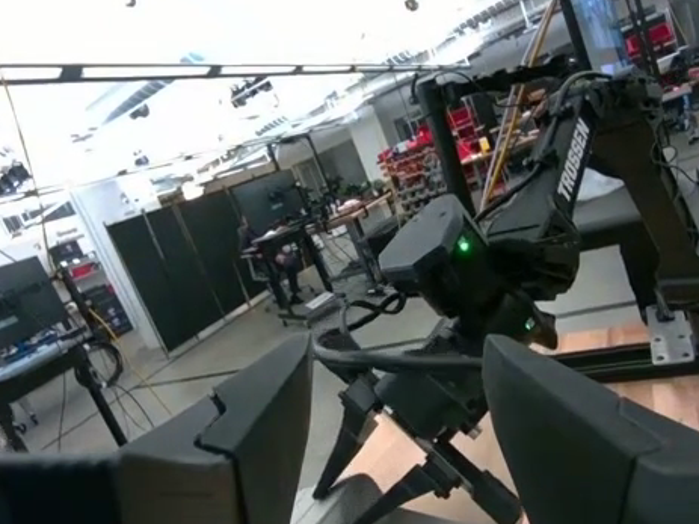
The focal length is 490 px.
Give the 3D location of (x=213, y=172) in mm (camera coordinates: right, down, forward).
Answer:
(-1488, -975, 5387)

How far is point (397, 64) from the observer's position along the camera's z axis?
5.22 meters

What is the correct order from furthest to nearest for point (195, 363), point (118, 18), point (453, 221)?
point (195, 363) > point (118, 18) > point (453, 221)

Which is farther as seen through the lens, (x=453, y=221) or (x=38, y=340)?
(x=38, y=340)

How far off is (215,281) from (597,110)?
532.9cm

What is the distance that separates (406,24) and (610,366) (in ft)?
16.83

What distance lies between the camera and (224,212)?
556.7cm

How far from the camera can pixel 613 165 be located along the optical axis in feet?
1.82

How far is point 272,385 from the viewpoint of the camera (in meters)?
0.08

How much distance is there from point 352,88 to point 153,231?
2.64 metres

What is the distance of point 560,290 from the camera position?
0.38 m

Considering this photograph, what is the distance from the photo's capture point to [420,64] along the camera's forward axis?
5254 mm

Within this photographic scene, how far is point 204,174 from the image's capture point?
534.8 centimetres

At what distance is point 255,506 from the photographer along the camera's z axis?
66mm

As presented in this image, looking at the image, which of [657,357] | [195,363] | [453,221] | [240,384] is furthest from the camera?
[195,363]

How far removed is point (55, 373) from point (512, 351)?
3.10 m

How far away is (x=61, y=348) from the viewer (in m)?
2.68

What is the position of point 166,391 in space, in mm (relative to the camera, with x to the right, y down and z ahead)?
(-1593, 1133, 4254)

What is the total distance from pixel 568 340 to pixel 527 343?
558 mm

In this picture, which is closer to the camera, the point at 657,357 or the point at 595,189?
the point at 657,357

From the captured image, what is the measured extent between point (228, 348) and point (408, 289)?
15.463 feet

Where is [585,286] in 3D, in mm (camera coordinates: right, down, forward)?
(1530, 157, 3145)
